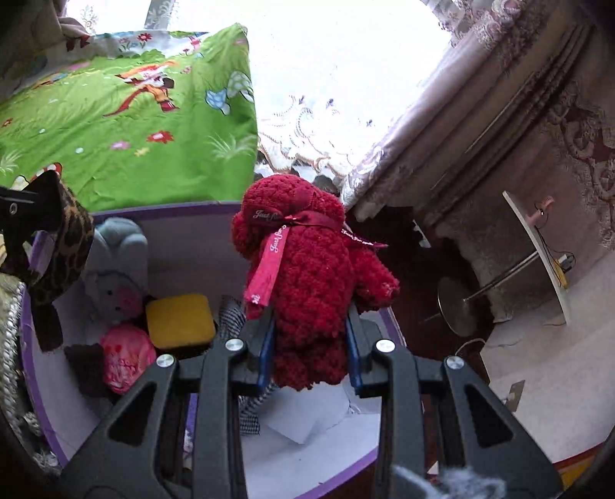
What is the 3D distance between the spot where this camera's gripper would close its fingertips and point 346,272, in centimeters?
3.8

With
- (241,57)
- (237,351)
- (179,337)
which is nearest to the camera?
(237,351)

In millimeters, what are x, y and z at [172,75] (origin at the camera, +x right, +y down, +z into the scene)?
(-253, -301, 299)

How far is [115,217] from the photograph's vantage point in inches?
5.64

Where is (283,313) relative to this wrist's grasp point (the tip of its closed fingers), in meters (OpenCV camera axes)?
(-0.012, -0.008, -0.041)

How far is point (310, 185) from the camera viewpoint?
0.439ft

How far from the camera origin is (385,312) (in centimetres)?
21.6

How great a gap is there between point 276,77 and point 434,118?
573mm

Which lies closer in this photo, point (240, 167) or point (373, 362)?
point (373, 362)

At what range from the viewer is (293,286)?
0.308 ft

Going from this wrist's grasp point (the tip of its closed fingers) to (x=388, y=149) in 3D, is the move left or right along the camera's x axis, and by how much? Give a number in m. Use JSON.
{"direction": "right", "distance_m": 0.300}

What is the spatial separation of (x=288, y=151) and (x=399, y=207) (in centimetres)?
93.0

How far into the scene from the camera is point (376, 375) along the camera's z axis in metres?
0.067

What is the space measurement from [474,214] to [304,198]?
4.819 ft

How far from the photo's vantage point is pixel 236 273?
0.918 ft

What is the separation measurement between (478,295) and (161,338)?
4.651 ft

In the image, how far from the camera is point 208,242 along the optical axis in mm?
224

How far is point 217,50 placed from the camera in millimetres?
287

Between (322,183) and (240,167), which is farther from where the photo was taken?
(322,183)

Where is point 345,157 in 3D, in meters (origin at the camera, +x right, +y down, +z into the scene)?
(0.165, -0.393, 1.074)

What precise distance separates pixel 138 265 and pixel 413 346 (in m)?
1.106

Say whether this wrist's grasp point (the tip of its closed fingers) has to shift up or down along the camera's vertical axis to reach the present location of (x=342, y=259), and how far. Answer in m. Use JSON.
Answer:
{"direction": "up", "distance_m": 0.028}

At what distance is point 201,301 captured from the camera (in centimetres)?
20.4

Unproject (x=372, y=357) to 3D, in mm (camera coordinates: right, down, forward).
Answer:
(21, 42, 73)

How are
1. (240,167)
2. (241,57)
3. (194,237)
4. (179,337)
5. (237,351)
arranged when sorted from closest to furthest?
(237,351), (179,337), (194,237), (240,167), (241,57)

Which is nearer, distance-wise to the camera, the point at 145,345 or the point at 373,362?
the point at 373,362

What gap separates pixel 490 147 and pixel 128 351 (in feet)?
5.025
